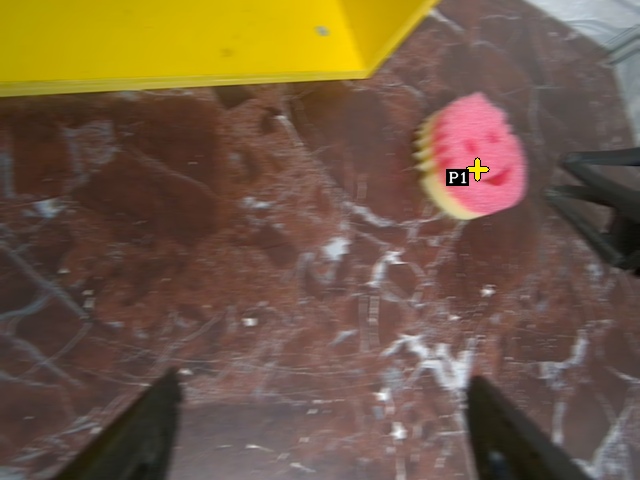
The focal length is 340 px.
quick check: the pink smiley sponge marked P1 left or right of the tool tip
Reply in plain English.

For the pink smiley sponge marked P1, it's right.

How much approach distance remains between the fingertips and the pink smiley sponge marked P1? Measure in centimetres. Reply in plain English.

20.6 cm along the approach axis.

